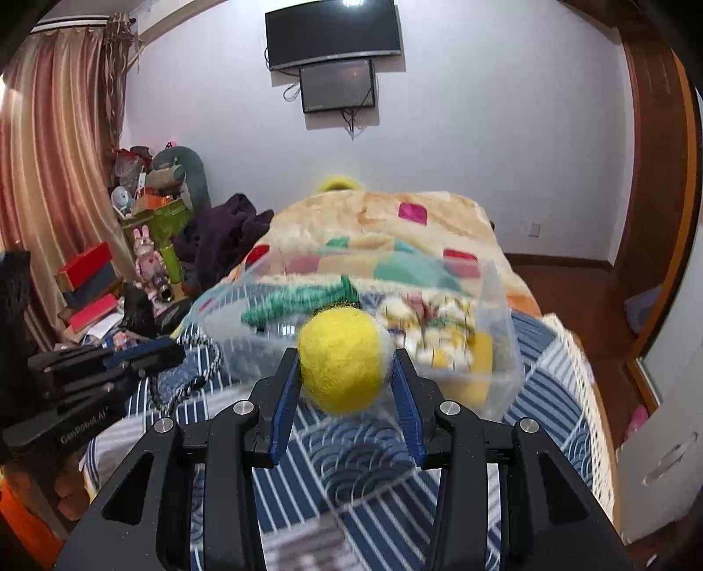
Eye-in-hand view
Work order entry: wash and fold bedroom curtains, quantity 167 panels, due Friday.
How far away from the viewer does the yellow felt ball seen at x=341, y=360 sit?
0.095 m from the camera.
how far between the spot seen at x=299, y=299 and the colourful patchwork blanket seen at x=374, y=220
Straight line: 0.526 m.
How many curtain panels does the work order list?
167 panels
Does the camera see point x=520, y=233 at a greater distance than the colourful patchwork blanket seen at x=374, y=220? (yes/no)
Yes
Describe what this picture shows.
A gripper holds a yellow and white ball in front of a clear plastic box on a bed, in a bedroom with screens mounted on the far wall.
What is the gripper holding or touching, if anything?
The gripper is holding a yellow and white ball between its jaws.
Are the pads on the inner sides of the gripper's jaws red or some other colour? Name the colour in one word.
Blue
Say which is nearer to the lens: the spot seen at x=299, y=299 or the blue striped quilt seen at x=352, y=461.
The blue striped quilt is in front.
